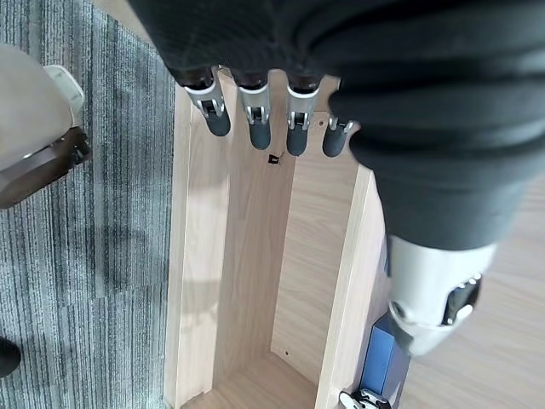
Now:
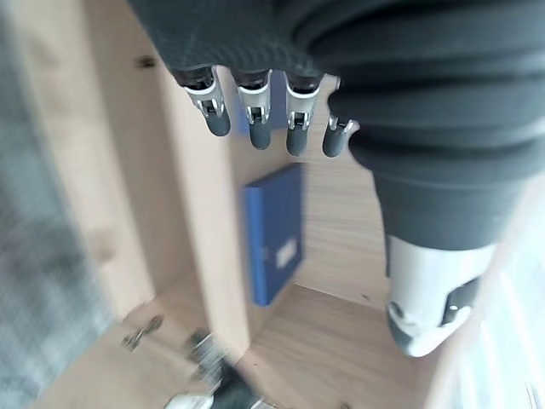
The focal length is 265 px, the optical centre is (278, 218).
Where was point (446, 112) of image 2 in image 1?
on the gripper
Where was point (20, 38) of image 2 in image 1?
[178, 132]
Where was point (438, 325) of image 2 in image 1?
on the gripper
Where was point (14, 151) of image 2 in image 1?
[143, 227]
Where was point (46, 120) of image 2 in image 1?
[179, 204]
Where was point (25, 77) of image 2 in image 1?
[172, 164]
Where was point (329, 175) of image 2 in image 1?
[476, 308]
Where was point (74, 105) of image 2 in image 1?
[207, 192]
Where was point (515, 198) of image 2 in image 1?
on the gripper
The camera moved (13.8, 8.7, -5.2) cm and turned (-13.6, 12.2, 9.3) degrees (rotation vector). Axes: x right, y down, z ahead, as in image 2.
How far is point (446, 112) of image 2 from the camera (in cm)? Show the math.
Match in image 1: it moves with the camera, so can't triangulate
Depth ≈ 4.6 cm
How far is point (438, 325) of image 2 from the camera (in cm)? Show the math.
Match in image 1: it moves with the camera, so can't triangulate
Depth ≈ 7.7 cm
